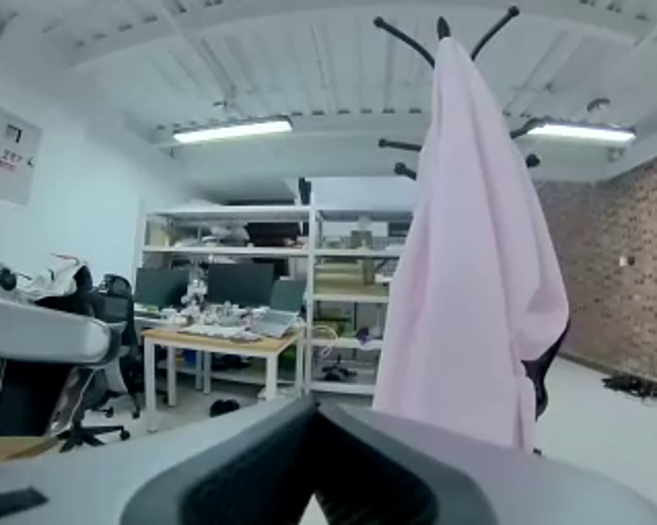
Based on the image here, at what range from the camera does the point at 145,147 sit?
3079mm

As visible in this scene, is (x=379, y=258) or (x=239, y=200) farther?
(x=239, y=200)

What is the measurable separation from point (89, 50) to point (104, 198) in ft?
4.429

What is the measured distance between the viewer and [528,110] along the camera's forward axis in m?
2.640

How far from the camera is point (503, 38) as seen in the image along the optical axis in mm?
1764

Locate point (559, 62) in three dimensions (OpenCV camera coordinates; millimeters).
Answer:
(1875, -1554, 1889)

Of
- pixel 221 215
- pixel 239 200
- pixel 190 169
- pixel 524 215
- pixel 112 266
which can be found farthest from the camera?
pixel 239 200

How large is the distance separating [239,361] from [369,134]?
9.623ft

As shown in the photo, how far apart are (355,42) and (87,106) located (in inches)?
90.71

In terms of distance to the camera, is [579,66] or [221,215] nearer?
[579,66]

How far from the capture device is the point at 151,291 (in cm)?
269.3

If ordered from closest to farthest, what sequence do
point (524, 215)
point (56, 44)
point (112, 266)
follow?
point (524, 215)
point (56, 44)
point (112, 266)

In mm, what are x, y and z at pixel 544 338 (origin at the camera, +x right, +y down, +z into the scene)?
(254, 92, 325)

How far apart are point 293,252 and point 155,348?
154.1 centimetres

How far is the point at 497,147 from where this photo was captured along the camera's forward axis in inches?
12.54

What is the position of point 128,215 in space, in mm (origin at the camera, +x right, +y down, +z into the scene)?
(-2127, -487, 2909)

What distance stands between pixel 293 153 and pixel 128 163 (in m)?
1.897

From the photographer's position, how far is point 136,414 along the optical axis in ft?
6.518

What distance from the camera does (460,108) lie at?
1.081 ft

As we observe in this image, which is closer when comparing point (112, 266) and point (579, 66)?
point (579, 66)

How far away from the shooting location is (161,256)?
3.382 metres

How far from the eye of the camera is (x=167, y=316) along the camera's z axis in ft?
7.796

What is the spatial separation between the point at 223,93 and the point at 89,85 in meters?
1.224
